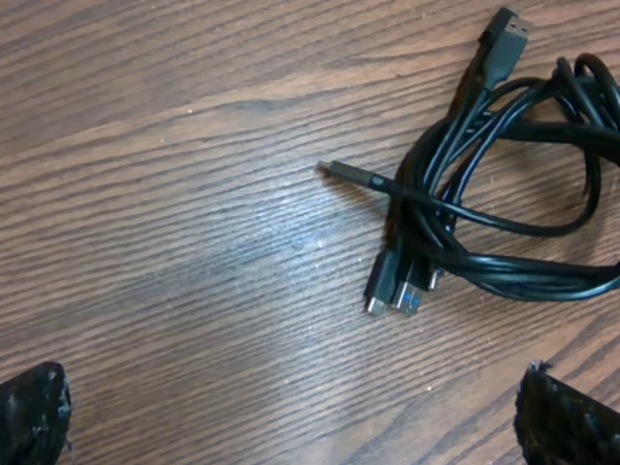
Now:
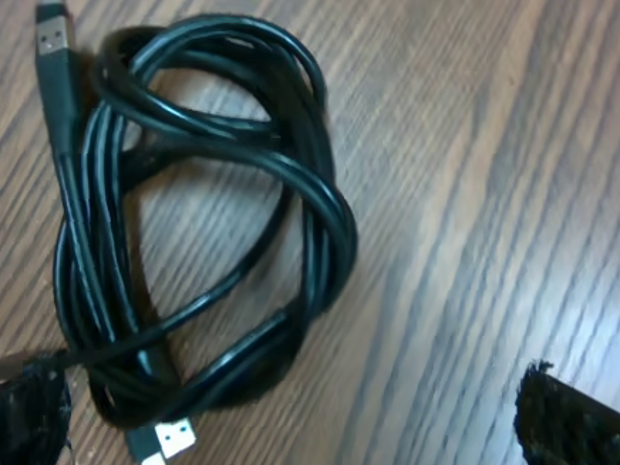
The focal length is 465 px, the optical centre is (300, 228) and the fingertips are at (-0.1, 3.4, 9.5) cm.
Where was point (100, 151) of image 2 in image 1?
[512, 106]
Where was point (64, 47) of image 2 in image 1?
[525, 38]
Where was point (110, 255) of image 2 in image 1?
[470, 160]
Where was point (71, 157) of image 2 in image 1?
[487, 92]
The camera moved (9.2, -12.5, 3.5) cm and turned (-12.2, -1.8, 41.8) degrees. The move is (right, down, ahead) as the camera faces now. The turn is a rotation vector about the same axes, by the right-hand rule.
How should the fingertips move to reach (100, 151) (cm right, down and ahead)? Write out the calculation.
In image 1: (512, 106)
Lens distortion: small
Without the rotation = (512, 106) rotated by (12.2, 1.8, -41.8) degrees = (363, -137)
Shift in y = -137 - 151 = -288 px
Pixels from centre = -137 - 228 = -365 px
Depth = (focal length * move down - pixels from centre * move ahead) / shift = (465 * (-12.5) - (-365) * 3.5) / (-288) = (-5812.5 - (-1277.5)) / (-288) = -4535 / (-288) = 15.7 cm
Right of the camera = (x - centre x) * depth / focal length = (100 - 300) * 15.7 / 465 = -6.8 cm
Down from the camera = (y - centre y) * depth / focal length = (151 - 228) * 15.7 / 465 = -2.6 cm
From the fingertips = (right, down, depth) - fingertips = (-6.8, -2.6, 15.7) - (-0.1, 3.4, 9.5) = (-6.7, -6.0, 6.2) cm
Is that point where the fingertips would close? no
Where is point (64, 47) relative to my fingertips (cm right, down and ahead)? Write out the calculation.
In image 1: (525, 38)
Lens distortion: small
Without the rotation = (525, 38) rotated by (12.2, 1.8, -41.8) degrees = (324, -218)
Shift in y = -218 - 47 = -265 px
Pixels from centre = -218 - 228 = -446 px
Depth = (focal length * move down - pixels from centre * move ahead) / shift = (465 * (-12.5) - (-446) * 3.5) / (-265) = (-5812.5 - (-1561)) / (-265) = -4251.5 / (-265) = 16.0 cm
Right of the camera = (x - centre x) * depth / focal length = (64 - 300) * 16.0 / 465 = -8.1 cm
Down from the camera = (y - centre y) * depth / focal length = (47 - 228) * 16.0 / 465 = -6.2 cm
From the fingertips = (right, down, depth) - fingertips = (-8.1, -6.2, 16.0) - (-0.1, 3.4, 9.5) = (-8.0, -9.6, 6.5) cm
Is that point where the fingertips would close? no
